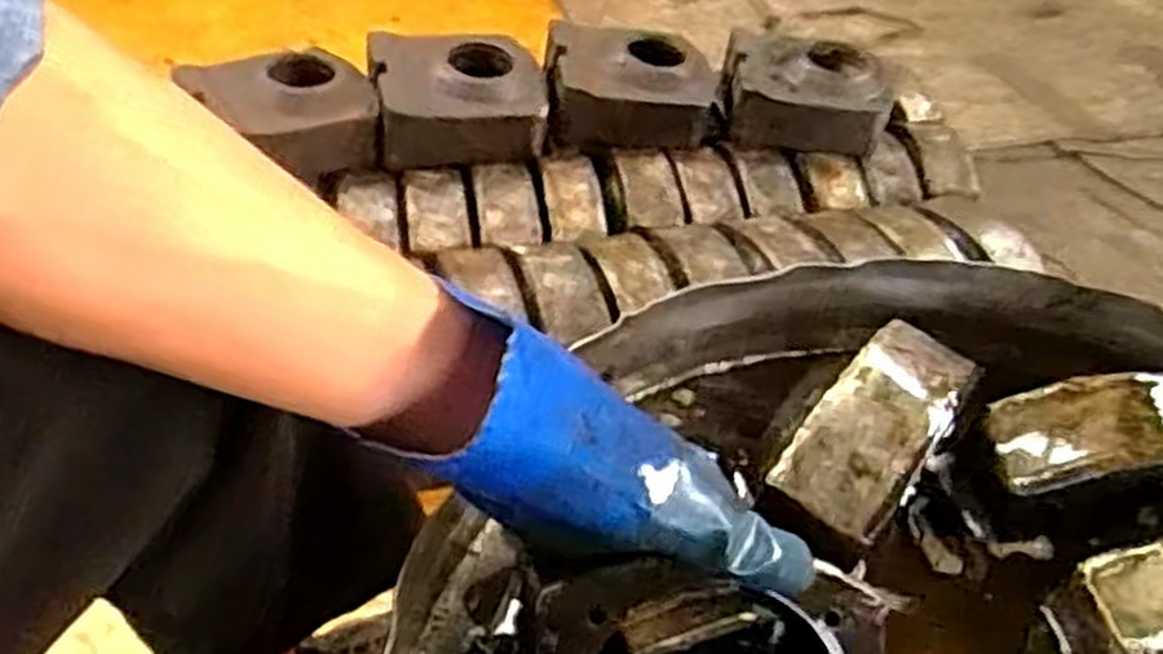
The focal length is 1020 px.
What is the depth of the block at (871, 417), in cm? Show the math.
Edge pixels: (934, 340), (817, 519)
Actual size ≈ 11.2 cm
Apparent size = √((934 − 817)² + (519 − 340)²) = 214 px
Distance from the camera = focal length × actual size / apparent size = 1020 × 11.2 / 214 = 53.4 cm
